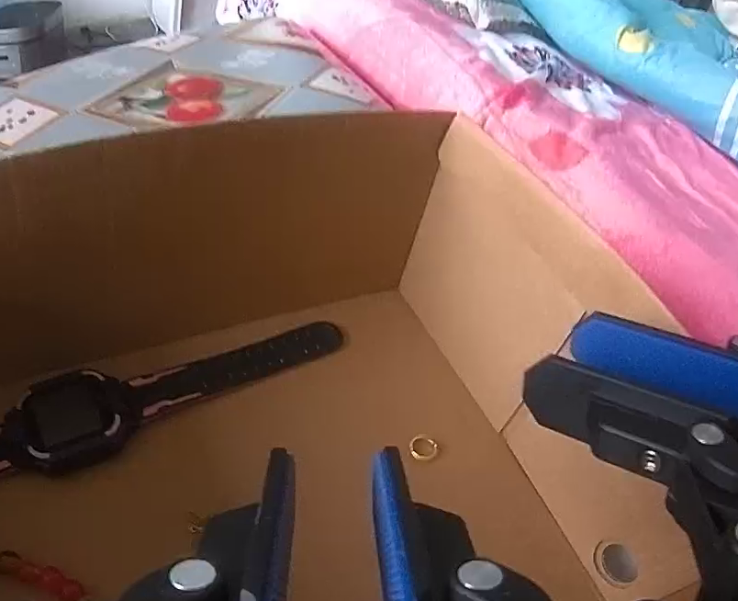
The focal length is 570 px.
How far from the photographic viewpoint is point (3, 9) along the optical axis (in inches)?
51.44

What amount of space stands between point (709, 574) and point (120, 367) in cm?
23.8

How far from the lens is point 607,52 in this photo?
630 millimetres

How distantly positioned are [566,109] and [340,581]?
46.9cm

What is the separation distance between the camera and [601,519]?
0.714ft

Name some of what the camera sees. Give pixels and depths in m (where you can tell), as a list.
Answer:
- open cardboard box (106, 231): 0.195 m
- black watch (78, 419): 0.203 m
- small gold ring (424, 447)

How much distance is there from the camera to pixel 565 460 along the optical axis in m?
0.233

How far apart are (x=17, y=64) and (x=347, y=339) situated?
1571 mm

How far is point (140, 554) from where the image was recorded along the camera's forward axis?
185 millimetres

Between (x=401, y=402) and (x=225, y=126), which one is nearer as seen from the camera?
(x=225, y=126)

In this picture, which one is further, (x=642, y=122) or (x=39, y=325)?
(x=642, y=122)

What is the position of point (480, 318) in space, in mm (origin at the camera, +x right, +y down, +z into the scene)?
(53, 8, 263)

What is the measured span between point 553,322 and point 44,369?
221 millimetres

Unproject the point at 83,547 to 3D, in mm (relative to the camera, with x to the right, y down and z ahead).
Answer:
(-108, 93, 180)

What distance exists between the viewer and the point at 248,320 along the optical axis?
0.271m

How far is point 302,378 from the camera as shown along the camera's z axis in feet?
0.861

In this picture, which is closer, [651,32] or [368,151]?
[368,151]

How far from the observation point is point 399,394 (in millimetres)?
269
